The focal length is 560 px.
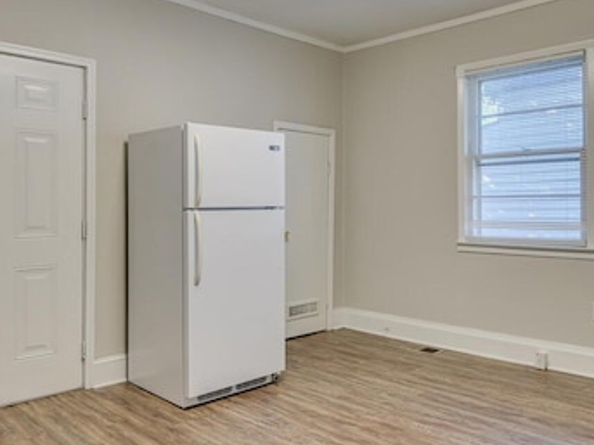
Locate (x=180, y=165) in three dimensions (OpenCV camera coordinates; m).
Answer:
(-0.66, -0.33, 3.27)

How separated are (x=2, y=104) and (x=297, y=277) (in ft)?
8.48

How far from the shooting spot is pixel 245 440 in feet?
9.26

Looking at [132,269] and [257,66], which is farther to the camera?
[257,66]

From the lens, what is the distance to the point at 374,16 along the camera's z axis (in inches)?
169

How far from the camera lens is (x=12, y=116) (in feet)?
10.8

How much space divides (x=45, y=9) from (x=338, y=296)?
10.8 ft

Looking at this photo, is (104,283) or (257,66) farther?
(257,66)

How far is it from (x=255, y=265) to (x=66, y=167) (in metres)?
1.29

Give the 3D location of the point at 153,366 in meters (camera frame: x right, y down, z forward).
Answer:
(-0.86, 0.86, 3.52)

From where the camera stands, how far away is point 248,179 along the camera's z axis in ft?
11.5

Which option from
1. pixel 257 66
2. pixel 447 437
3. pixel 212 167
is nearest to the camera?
pixel 447 437

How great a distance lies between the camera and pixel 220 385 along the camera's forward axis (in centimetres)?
339

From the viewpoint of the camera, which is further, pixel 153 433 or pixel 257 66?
pixel 257 66

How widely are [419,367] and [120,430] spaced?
2.01 metres

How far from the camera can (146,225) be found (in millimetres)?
3580

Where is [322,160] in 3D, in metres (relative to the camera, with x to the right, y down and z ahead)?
(0.24, -0.57, 5.08)

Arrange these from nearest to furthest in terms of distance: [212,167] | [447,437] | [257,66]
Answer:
[447,437], [212,167], [257,66]

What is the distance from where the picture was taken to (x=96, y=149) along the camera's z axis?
142 inches

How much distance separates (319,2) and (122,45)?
141 cm

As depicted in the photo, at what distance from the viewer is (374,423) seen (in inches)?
118

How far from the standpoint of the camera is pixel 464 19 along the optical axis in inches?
168

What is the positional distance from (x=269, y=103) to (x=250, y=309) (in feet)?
6.12
